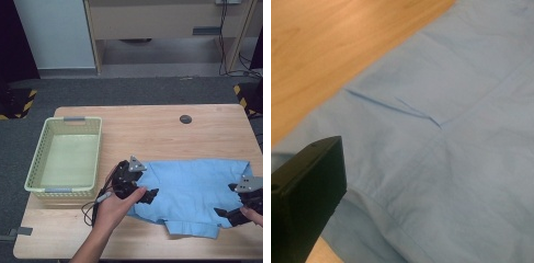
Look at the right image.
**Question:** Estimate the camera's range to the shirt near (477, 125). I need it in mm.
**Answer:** about 205mm

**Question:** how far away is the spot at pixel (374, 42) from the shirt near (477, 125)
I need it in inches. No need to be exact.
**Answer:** about 5in

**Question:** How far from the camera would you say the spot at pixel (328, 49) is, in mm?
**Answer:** about 249mm

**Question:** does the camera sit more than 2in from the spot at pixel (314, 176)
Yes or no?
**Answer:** yes

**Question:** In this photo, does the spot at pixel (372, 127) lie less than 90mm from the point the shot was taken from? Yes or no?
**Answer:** no

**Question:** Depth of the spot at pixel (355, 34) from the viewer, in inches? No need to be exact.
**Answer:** about 10in

